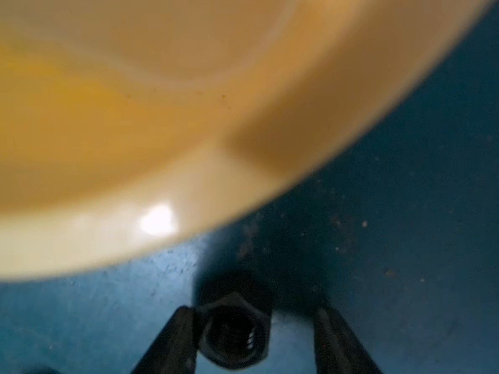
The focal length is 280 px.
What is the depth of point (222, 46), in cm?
8.1
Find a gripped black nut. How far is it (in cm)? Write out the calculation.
Location: (234, 301)
Endpoints: (198, 320), (270, 320)
Span in pixels = 270 - 198 = 72 px
Real span ~ 2.2 cm
Depth = focal length * real span / span in pixels = 280 * 2.2 / 72 = 8.6 cm
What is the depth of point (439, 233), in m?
0.09
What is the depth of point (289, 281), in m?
0.10
